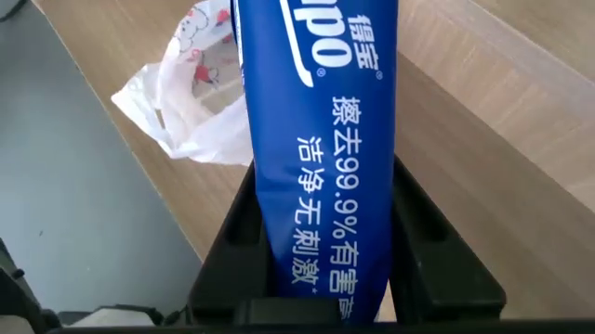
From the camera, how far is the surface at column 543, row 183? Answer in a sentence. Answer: Seen from the camera, the surface at column 543, row 183 lies at a depth of 45.1 centimetres.
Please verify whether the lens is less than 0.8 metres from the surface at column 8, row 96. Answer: no
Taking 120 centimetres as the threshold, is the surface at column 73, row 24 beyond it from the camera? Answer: no
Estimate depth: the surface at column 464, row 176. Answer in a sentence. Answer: The camera is separated from the surface at column 464, row 176 by 46.2 centimetres.
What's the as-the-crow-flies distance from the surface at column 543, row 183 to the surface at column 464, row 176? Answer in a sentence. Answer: In the real scene, the surface at column 543, row 183 and the surface at column 464, row 176 are separated by 11.3 centimetres, point to point.
